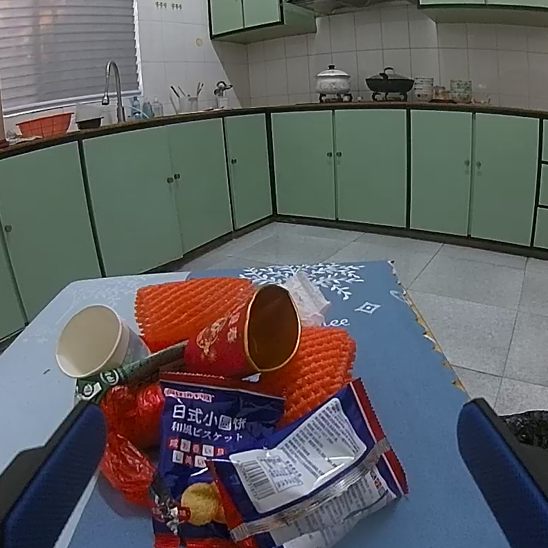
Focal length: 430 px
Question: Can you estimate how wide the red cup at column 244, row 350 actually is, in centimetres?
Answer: A gripper closing on the red cup at column 244, row 350 needs an opening of about 5.2 centimetres.

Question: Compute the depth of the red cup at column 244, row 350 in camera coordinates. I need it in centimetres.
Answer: The red cup at column 244, row 350 is at a depth of 28.7 centimetres.

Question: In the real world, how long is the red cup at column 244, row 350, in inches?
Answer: The overall length of the red cup at column 244, row 350 works out to 3.5 inches.

